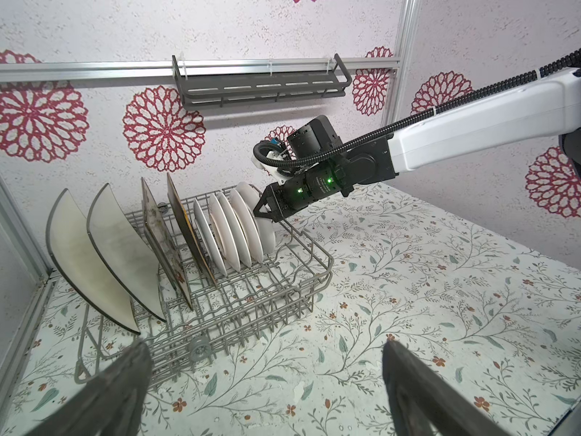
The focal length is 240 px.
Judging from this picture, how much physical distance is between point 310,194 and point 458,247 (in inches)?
19.32

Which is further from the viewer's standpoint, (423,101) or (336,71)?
(423,101)

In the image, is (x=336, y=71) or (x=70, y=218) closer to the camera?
(x=70, y=218)

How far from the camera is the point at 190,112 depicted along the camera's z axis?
2.120 ft

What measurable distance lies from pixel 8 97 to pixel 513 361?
3.448ft

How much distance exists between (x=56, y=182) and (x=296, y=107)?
2.280ft

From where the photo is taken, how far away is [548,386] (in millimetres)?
403

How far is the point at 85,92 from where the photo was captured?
514 mm

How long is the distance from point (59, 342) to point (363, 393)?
1.781 feet

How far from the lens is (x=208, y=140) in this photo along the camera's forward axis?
702 mm

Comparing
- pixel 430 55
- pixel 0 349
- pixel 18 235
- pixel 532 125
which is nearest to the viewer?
pixel 532 125

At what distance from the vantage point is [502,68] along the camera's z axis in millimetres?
700

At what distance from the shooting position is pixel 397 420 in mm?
90

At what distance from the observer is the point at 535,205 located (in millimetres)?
713

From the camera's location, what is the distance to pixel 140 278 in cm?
45.0

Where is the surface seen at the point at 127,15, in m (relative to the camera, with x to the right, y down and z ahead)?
(-0.360, -0.418, 0.501)

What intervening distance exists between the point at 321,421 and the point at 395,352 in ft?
1.117

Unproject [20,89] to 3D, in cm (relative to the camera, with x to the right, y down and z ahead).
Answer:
(-56.7, -25.4, 45.6)

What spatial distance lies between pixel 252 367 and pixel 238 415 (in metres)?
0.067

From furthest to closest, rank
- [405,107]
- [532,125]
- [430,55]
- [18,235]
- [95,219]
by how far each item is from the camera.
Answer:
[405,107], [430,55], [18,235], [95,219], [532,125]

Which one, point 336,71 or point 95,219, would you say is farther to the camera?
point 336,71

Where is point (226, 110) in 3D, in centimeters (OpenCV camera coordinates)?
(-19.2, -29.3, 69.6)

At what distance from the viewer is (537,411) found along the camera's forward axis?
37.4cm
